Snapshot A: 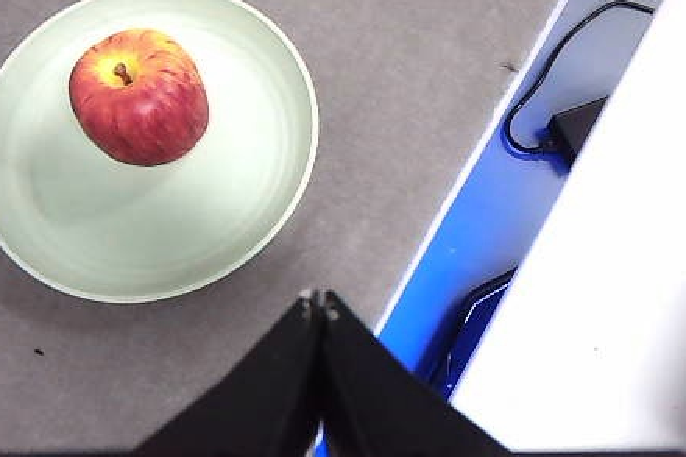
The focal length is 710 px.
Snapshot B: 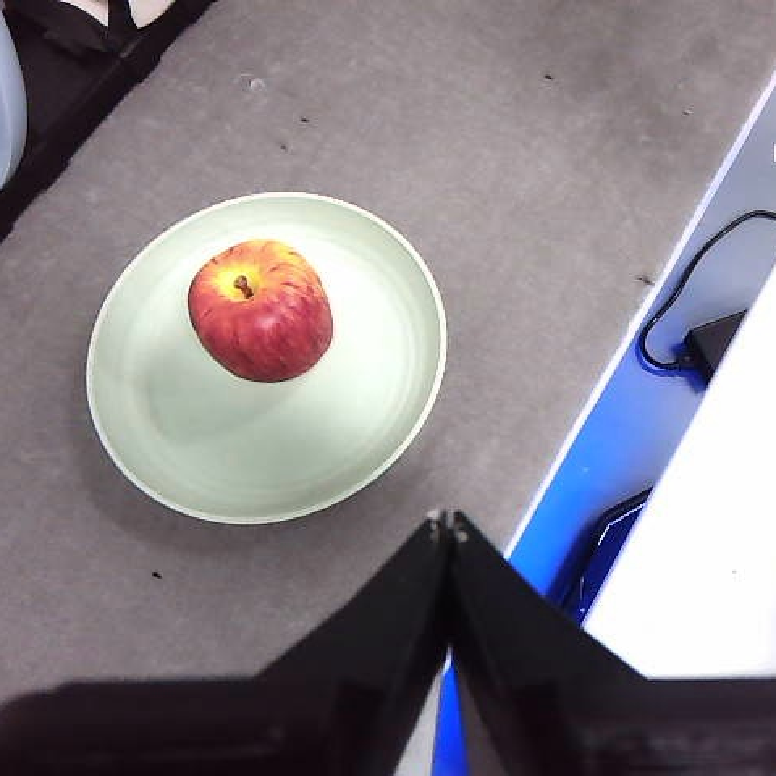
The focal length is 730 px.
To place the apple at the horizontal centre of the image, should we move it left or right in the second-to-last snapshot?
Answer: right
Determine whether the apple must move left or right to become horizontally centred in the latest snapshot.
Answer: right
